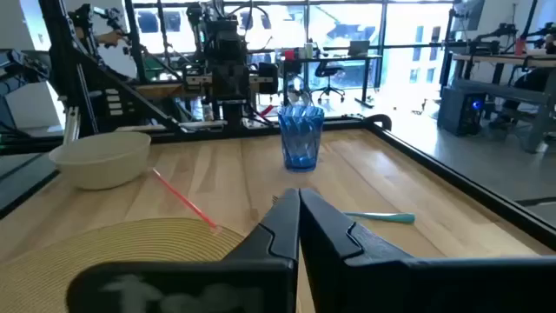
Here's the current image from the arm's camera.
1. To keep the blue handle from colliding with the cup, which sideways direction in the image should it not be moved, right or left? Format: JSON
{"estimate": "left"}
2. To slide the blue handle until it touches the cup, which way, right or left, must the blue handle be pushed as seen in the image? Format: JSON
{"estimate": "left"}
